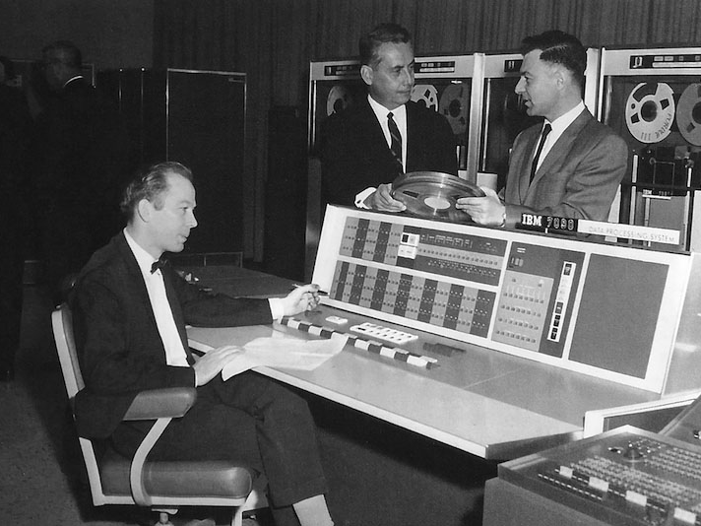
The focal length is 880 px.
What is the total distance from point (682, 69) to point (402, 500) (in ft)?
9.01

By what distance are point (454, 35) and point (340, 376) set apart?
14.7 feet

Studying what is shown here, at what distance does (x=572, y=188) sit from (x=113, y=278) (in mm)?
1378

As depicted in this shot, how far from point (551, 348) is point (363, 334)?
555mm

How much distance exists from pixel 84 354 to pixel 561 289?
1227 millimetres

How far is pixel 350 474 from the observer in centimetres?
277

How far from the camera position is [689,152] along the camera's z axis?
4432 mm

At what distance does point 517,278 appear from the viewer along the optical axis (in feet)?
7.77

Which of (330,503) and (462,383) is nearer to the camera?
(462,383)

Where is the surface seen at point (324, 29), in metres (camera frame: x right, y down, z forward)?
(-0.21, -1.89, 7.09)

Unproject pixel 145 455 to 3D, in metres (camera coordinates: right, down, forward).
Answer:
(-0.51, 0.48, 2.18)

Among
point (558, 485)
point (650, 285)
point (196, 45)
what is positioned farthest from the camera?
point (196, 45)

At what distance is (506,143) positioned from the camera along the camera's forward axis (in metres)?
5.79

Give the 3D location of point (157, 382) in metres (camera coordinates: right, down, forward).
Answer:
(-0.49, 0.30, 2.21)

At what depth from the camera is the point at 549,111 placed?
285 centimetres

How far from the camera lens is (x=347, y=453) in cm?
278

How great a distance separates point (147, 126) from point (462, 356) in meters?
5.16

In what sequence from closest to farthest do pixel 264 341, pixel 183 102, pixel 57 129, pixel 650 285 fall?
pixel 650 285 → pixel 264 341 → pixel 57 129 → pixel 183 102

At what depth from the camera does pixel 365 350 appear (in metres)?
2.41

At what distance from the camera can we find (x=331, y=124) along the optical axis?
3.44m

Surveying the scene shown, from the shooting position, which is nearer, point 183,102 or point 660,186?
point 660,186

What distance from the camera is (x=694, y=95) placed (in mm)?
4353

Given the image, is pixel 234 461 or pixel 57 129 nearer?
pixel 234 461
